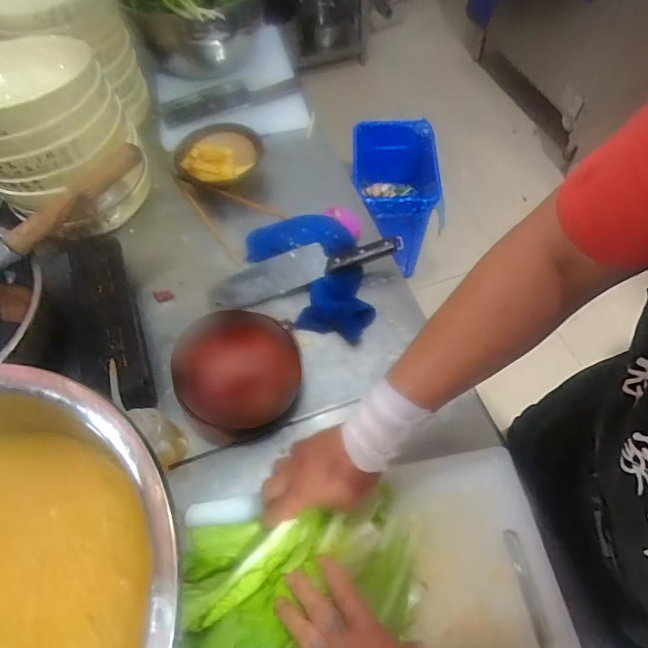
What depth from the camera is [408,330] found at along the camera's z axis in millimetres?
669

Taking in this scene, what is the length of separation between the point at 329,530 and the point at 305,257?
0.41 meters

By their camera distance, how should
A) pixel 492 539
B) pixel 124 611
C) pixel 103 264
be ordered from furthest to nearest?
pixel 103 264
pixel 492 539
pixel 124 611

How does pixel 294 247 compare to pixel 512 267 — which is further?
pixel 294 247

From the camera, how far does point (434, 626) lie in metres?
0.48

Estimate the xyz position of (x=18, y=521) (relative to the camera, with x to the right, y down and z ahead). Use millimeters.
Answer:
(-300, 193, 465)

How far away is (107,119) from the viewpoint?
0.70m

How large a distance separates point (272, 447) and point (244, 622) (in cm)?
19.6

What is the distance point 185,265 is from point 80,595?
483 mm

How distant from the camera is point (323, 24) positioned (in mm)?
2018

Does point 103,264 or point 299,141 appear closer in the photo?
point 103,264

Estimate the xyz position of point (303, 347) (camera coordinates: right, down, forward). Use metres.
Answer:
(-0.029, 0.034, 0.672)

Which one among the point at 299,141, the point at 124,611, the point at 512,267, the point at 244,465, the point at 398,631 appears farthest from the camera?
the point at 299,141

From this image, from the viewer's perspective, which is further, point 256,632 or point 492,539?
point 492,539

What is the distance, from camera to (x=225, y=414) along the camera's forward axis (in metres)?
0.62

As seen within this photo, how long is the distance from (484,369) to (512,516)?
239mm

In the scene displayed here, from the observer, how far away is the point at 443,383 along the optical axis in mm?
403

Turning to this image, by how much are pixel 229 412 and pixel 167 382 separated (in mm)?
104

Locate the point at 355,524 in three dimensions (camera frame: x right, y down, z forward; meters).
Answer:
(0.034, 0.207, 0.476)

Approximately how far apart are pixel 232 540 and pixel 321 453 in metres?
0.15

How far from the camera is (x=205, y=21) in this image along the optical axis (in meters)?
0.88

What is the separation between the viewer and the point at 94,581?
1.420 feet

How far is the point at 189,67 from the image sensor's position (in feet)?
3.30
